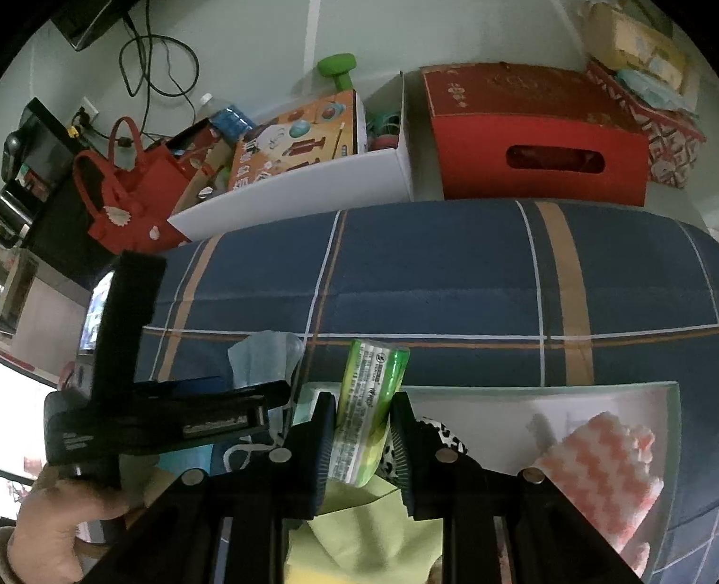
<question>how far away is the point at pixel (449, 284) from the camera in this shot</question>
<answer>Roughly 24.0 cm</answer>
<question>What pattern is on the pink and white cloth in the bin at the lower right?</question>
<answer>zigzag</answer>
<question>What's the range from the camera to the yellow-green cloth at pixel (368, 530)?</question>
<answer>Roughly 11.4 cm</answer>
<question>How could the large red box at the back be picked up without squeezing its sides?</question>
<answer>by its cut-out handle hole</answer>
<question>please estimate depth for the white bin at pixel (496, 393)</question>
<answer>Roughly 17.1 cm</answer>
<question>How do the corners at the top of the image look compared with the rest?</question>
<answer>black and cut off</answer>
